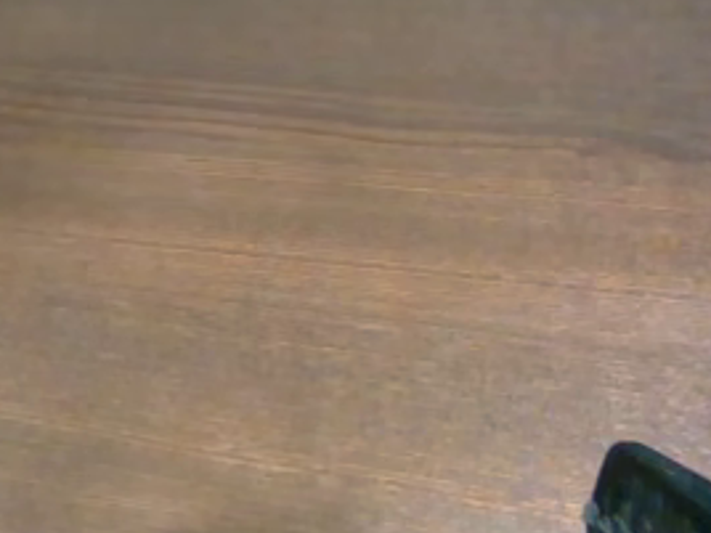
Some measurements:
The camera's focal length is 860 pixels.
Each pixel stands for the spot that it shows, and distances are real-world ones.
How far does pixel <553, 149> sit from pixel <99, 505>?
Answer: 0.296 m
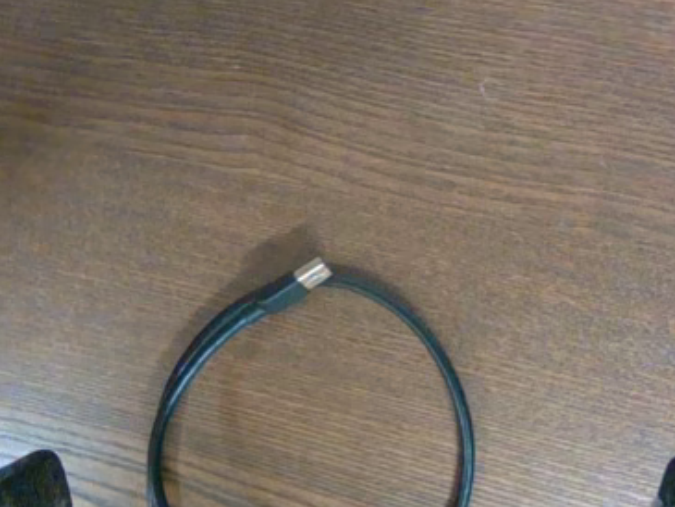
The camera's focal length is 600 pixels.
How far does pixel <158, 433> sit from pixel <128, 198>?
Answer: 0.108 m
